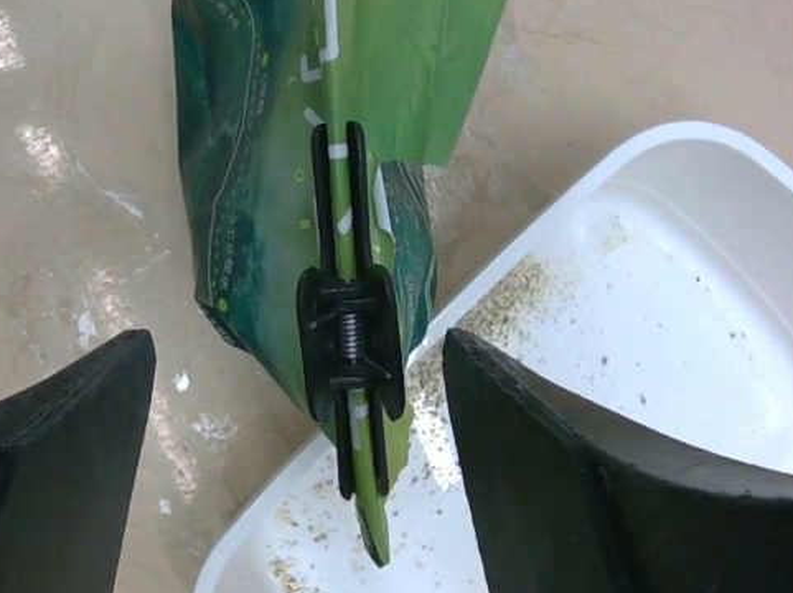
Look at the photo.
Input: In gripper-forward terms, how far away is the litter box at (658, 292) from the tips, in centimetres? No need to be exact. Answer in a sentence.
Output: In the pointing direction, the distance still to close between the jaws and the litter box at (658, 292) is 14 centimetres.
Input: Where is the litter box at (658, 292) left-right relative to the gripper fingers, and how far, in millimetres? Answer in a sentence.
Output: The left-right offset of the litter box at (658, 292) with respect to the end effector is 206 millimetres right.
